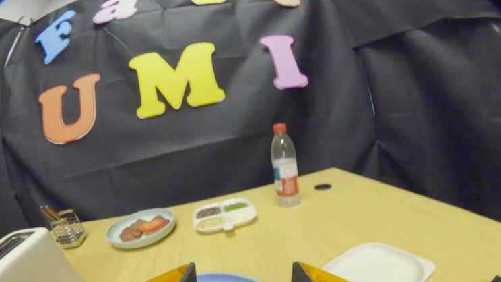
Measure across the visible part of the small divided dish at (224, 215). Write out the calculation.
True size: about 16.2 cm
Edges: (193, 223), (255, 208)
Size in the image = sqrt((255 - 193)^2 + (223 - 208)^2) = 64 px
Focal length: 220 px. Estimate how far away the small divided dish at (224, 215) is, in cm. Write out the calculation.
Depth = focal length * true size / size in the image = 220 * 16.2 / 64 = 55.7 cm
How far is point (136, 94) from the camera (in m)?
0.725
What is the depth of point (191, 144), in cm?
80.7
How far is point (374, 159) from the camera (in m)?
0.962
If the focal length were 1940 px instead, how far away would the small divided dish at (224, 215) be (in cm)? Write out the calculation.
Depth = focal length * true size / size in the image = 1940 * 16.2 / 64 = 491.1 cm
